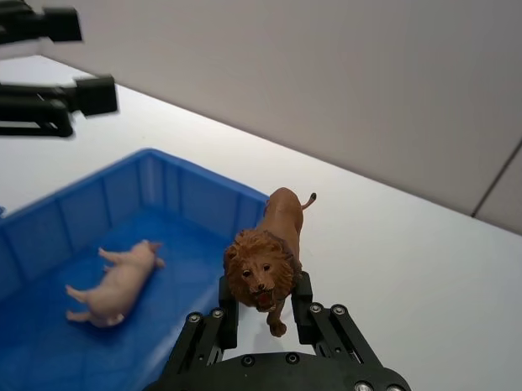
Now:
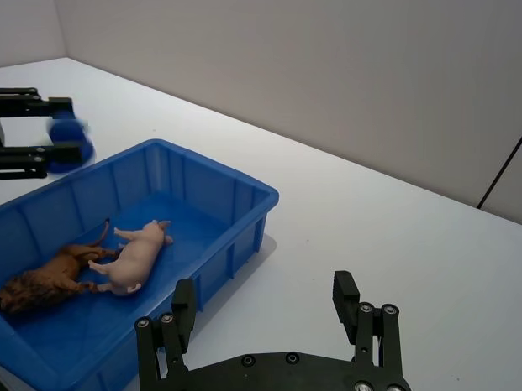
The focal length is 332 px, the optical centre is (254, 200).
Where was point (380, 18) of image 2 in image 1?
[380, 26]
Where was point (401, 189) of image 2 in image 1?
[400, 199]
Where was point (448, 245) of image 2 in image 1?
[451, 258]
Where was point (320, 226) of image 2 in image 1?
[323, 241]
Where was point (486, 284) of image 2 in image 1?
[492, 299]
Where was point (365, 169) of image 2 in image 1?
[362, 178]
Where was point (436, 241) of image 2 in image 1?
[439, 253]
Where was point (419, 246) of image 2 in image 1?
[423, 259]
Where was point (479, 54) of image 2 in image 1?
[480, 64]
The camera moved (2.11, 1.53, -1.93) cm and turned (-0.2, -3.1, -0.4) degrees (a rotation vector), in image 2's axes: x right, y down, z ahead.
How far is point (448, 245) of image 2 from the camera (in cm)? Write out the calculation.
In image 1: (451, 258)
Lens distortion: small
Without the rotation = (451, 258) rotated by (0.2, 3.1, 0.4) degrees = (476, 260)
Parallax in x = 476 - 448 = 28 px
Pixels from centre = 476 - 254 = 222 px
Depth = (focal length · move right - pixels from centre · move ahead) / parallax = (332 · 2.11 - 222 · (-1.93)) / 28 = (700.52 - (-428.46)) / 28 = 1128.98 / 28 = 40.3 cm
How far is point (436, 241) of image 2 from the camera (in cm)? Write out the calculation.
In image 1: (439, 253)
Lens distortion: small
Without the rotation = (439, 253) rotated by (0.2, 3.1, 0.4) degrees = (463, 255)
Parallax in x = 463 - 436 = 27 px
Pixels from centre = 463 - 254 = 209 px
Depth = (focal length · move right - pixels from centre · move ahead) / parallax = (332 · 2.11 - 209 · (-1.93)) / 27 = (700.52 - (-403.37)) / 27 = 1103.89 / 27 = 40.9 cm
